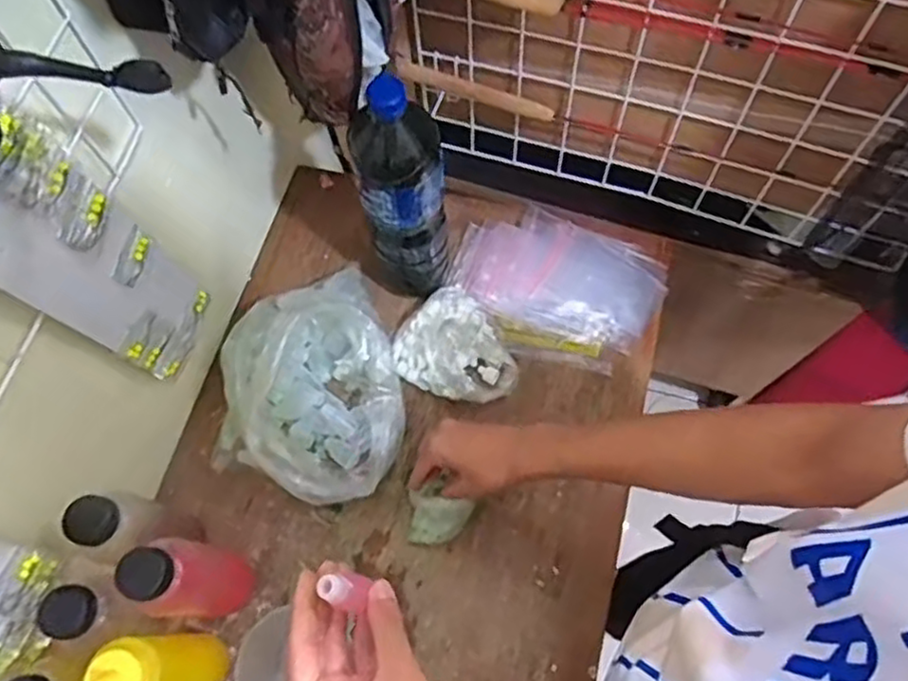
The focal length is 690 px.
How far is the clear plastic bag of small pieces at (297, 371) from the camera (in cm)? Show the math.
Endpoints: (324, 277), (322, 506)
Physical size: about 24.8 cm
Size in pixels = sqrt((324 - 322)^2 + (506 - 277)^2) = 229 px
Depth = focal length * physical size / size in pixels = 690 * 24.8 / 229 = 74.7 cm
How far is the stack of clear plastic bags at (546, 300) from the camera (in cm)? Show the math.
Endpoints: (457, 253), (647, 328)
Physical size: about 24.4 cm
Size in pixels = sqrt((647 - 457)^2 + (328 - 253)^2) = 204 px
Depth = focal length * physical size / size in pixels = 690 * 24.4 / 204 = 82.5 cm
